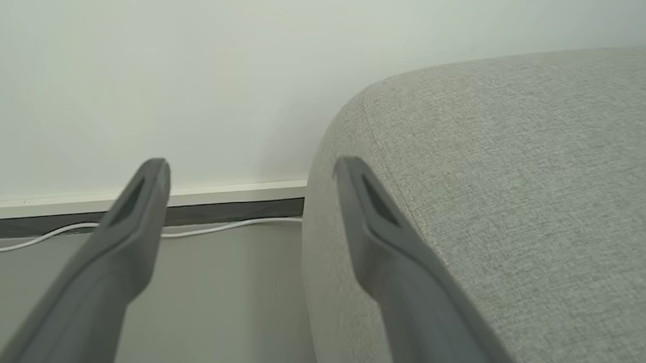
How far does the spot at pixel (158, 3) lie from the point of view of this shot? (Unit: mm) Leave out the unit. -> 404
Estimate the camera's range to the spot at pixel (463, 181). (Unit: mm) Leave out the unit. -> 243
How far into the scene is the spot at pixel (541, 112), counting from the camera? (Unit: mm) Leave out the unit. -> 273
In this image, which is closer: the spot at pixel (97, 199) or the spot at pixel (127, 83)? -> spot at pixel (127, 83)
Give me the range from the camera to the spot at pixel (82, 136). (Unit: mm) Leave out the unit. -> 489
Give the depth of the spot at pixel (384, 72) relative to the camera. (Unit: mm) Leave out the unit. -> 520
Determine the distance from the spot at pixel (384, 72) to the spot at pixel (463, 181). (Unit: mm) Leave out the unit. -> 305
